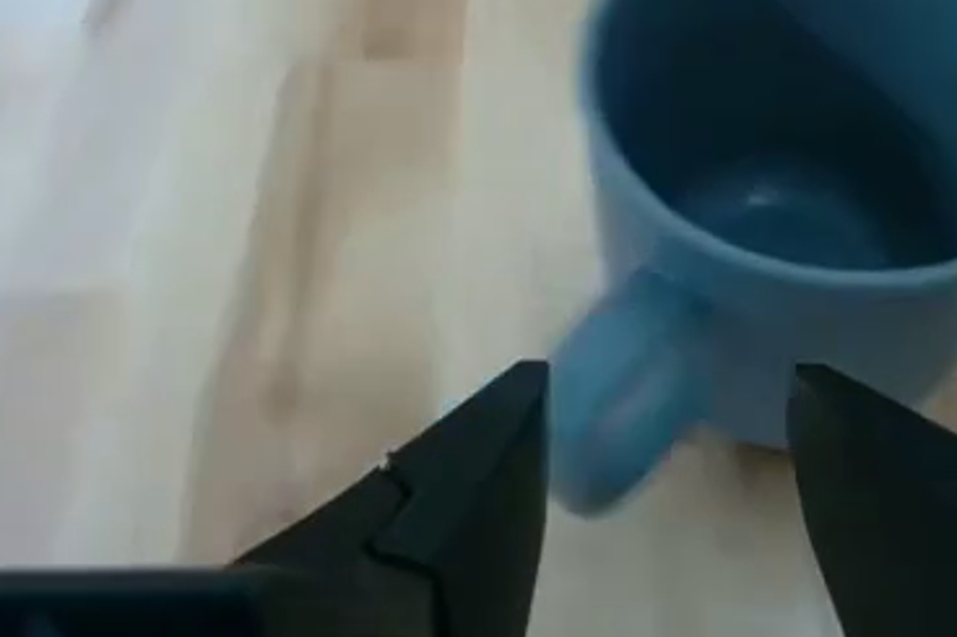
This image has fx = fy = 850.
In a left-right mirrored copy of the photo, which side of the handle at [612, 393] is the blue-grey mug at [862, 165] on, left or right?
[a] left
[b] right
a
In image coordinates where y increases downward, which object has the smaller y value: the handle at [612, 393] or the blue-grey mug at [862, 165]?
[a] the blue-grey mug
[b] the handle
a
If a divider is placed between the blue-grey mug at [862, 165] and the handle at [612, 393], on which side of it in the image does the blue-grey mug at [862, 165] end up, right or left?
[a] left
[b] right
b
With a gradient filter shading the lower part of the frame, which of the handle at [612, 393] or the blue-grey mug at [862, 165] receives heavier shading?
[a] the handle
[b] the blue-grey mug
a
